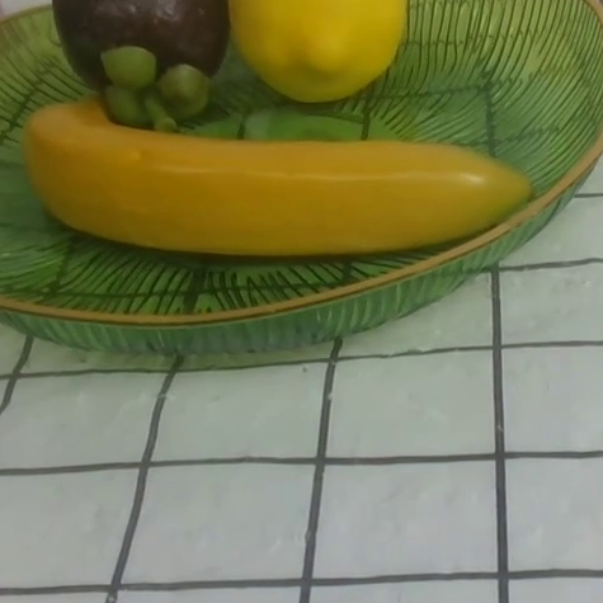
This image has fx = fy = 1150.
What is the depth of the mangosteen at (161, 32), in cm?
41.9
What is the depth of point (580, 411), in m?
0.309
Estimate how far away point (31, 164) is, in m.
0.386
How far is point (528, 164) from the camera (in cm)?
39.4
